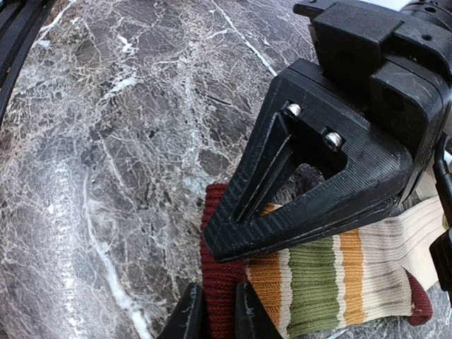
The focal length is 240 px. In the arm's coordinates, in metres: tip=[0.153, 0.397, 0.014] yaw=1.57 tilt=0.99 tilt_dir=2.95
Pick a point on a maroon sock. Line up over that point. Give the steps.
Maroon sock: at (222, 278)
Spot straight below the gripper: (215, 292)
Error right in the image ≈ -0.002 m
Error up in the image ≈ 0.006 m
Image right, in the arm's axes = (cos(yaw), sin(yaw)) = (cos(1.57), sin(1.57)) = (0.001, 1.000)
Image up, in the arm's axes = (-sin(yaw), cos(yaw)) = (-1.000, 0.001)
Move = error right × image right + error up × image up = -0.002 × (0.001, 1.000) + 0.006 × (-1.000, 0.001) = (-0.006, -0.002) m
Goal = tip + move = (0.153, 0.397) + (-0.006, -0.002) = (0.147, 0.395) m
Length of the move = √((-0.006)² + (-0.002)²) = 0.006 m
Lined up before moving (within 0.02 m)? 0.006 < 0.02, so yes
